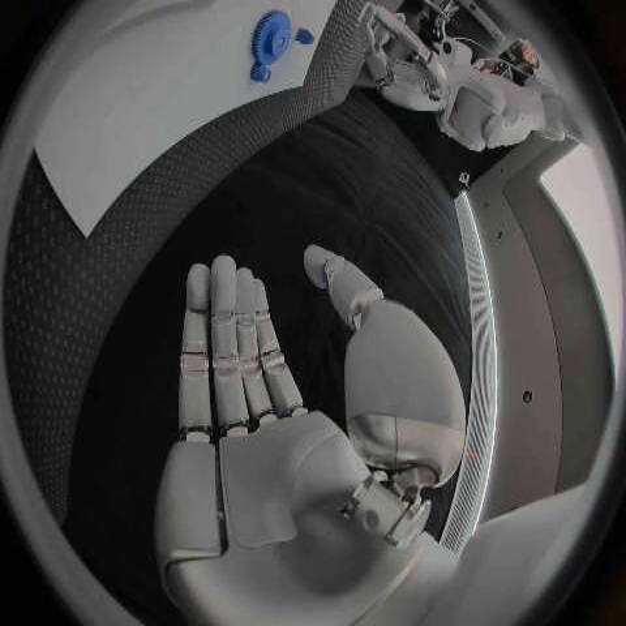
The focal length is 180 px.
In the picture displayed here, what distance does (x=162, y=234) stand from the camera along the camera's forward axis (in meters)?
0.179

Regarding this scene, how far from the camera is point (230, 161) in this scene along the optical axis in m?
0.230

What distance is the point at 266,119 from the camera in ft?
0.777

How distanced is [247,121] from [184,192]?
5.11 inches

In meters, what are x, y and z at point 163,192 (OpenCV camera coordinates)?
(-0.167, -0.112, 0.144)

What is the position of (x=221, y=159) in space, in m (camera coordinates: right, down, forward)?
(-0.131, -0.185, 0.208)

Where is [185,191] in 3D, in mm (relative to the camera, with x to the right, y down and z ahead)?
(-163, -130, 180)

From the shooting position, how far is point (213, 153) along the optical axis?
0.603 feet

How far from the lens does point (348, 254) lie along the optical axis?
821mm

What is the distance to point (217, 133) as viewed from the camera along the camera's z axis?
0.166m

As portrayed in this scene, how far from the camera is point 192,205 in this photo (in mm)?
211

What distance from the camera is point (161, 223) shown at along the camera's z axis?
6.58 inches

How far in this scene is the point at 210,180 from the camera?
0.216 metres

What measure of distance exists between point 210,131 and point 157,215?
10.6 centimetres
